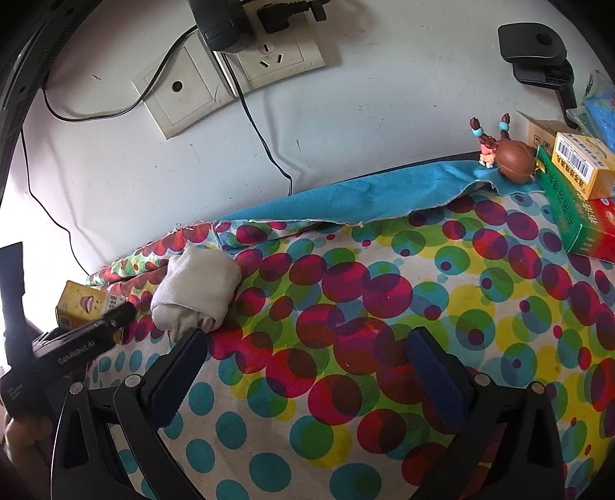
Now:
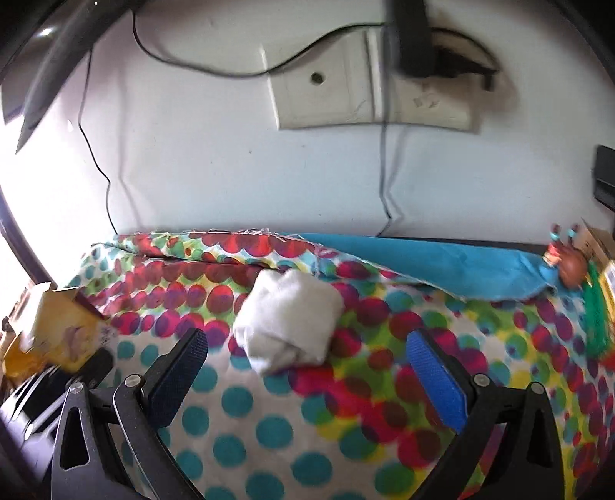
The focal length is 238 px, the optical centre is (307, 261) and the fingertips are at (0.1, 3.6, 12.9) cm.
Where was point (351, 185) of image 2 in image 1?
[242, 161]
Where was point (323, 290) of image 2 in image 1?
[213, 256]
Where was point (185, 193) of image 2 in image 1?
[124, 219]
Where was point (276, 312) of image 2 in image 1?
[169, 285]
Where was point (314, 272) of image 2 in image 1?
[222, 247]
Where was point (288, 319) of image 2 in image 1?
[179, 288]
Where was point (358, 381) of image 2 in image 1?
[260, 334]
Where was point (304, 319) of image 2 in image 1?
[193, 285]
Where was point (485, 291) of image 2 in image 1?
[395, 210]
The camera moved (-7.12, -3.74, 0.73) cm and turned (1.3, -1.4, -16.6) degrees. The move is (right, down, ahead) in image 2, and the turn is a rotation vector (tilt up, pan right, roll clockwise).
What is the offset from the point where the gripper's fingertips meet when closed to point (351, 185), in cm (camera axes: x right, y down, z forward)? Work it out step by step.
Match in image 1: (242, 161)
Lens distortion: too large to triangulate
Depth ≈ 20.9 cm
Right of the camera ≈ 4.1 cm
Down from the camera ≈ -7.0 cm
From the fingertips = (right, down, depth) - fingertips = (4.1, -7.0, 20.9) - (0.1, 3.6, 12.9) = (4.0, -10.6, 8.0) cm
Between the fingers? no
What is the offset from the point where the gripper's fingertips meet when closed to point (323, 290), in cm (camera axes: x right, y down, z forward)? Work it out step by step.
Match in image 1: (213, 256)
Lens distortion: small
Without the rotation = (213, 256) rotated by (-1.3, 1.4, 16.6) degrees = (224, 236)
Shift in x = 224 - 323 = -99 px
Pixels from centre = 224 - 307 = -83 px
Depth = (focal length · move right - pixels from centre · move ahead) / shift = (238 · (-7.12) - (-83) · 0.73) / (-99) = (-1694.56 - (-60.59)) / (-99) = -1633.97 / (-99) = 16.5 cm
Right of the camera = (x - centre x) · depth / focal length = (323 - 307) · 16.5 / 238 = 1.1 cm
Down from the camera = (y - centre y) · depth / focal length = (290 - 261) · 16.5 / 238 = 2.0 cm
From the fingertips = (right, down, depth) - fingertips = (1.1, 2.0, 16.5) - (0.1, 3.6, 12.9) = (1.0, -1.6, 3.6) cm
Between the fingers? no
